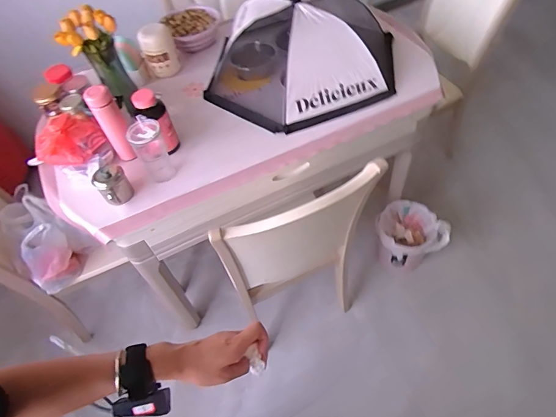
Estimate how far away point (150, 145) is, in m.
0.982
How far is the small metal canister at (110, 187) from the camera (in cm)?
100.8
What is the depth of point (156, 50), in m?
1.246
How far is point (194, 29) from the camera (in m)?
1.329
